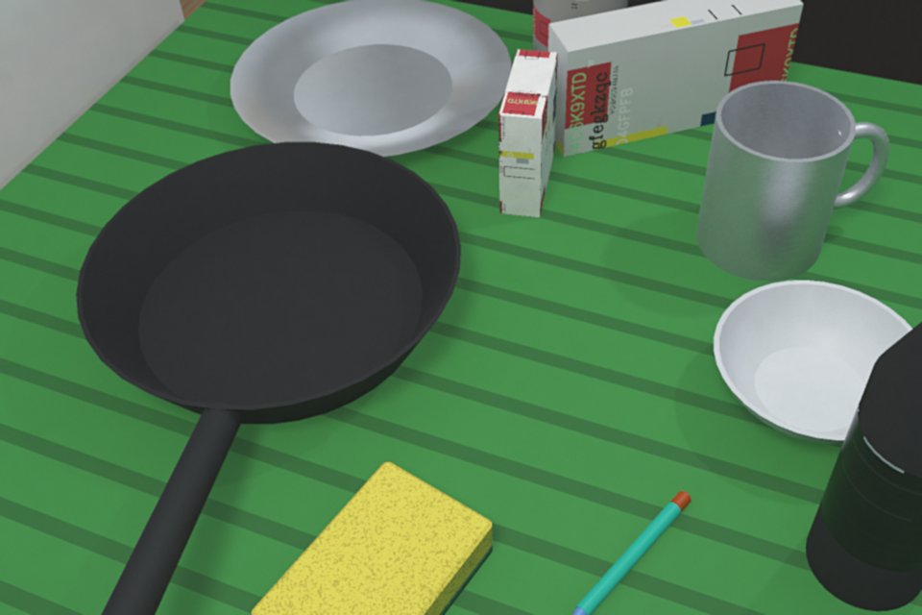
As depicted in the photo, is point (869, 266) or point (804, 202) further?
point (869, 266)

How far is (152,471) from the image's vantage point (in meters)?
0.59

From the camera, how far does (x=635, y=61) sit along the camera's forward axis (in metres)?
0.73

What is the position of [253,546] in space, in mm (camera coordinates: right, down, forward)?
(-113, 129, 557)

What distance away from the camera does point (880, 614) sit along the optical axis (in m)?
0.52

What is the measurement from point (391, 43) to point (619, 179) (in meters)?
0.26

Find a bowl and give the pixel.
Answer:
(804, 354)

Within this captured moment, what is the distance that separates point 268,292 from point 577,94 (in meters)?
0.26

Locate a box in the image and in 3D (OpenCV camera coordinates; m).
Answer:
(663,66), at (0.146, -0.174, 0.744)

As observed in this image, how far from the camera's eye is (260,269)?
0.70 m

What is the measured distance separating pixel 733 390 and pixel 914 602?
0.457 ft

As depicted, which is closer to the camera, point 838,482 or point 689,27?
point 838,482

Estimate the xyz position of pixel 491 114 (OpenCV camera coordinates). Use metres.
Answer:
(0.024, -0.153, 0.818)

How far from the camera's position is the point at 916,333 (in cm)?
42.1

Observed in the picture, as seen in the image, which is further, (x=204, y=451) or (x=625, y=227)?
(x=625, y=227)

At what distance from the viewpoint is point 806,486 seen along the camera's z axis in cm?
56.9

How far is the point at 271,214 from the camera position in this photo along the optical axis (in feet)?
2.42

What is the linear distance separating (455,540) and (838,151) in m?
0.32

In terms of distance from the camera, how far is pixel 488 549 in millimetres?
540
